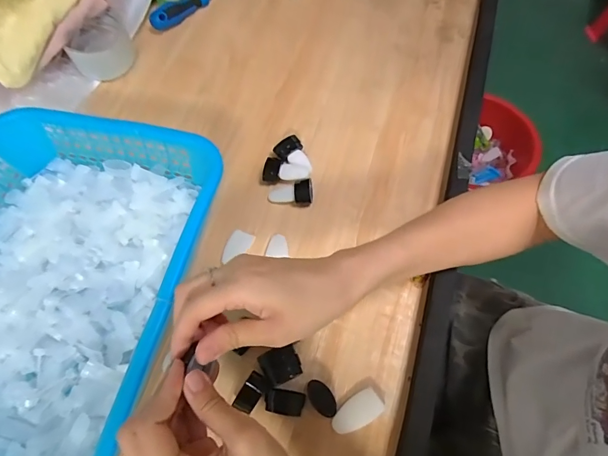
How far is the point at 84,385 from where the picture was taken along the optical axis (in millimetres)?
346

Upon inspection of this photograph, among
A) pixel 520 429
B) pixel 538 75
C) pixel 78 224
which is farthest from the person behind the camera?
pixel 538 75

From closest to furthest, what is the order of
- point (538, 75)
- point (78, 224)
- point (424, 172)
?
point (78, 224), point (424, 172), point (538, 75)

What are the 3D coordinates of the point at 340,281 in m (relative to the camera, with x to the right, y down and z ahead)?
(0.026, 0.037, 0.281)

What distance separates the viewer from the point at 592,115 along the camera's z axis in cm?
135.8

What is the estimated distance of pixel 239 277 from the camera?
0.259 metres

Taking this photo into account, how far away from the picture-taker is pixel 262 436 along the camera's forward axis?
0.243m

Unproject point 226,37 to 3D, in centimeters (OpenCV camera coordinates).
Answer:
(-11.3, -27.7, 58.2)

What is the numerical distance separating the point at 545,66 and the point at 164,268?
1.594m

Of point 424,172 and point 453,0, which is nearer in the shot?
point 424,172

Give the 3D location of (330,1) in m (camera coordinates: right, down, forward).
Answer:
(0.041, -0.352, 0.621)

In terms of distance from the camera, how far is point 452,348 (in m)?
0.454

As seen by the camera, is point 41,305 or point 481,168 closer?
point 41,305

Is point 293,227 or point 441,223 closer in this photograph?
point 441,223

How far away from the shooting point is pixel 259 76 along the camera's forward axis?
536mm

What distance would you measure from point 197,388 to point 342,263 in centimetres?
12.8

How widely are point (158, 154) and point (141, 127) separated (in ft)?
0.103

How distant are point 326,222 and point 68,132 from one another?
0.292 metres

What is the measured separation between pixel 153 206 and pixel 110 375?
0.168 m

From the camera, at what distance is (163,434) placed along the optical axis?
230 mm

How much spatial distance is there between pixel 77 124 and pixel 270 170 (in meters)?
0.209

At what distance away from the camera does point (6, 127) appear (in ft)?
1.376

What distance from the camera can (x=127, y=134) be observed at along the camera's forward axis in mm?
415
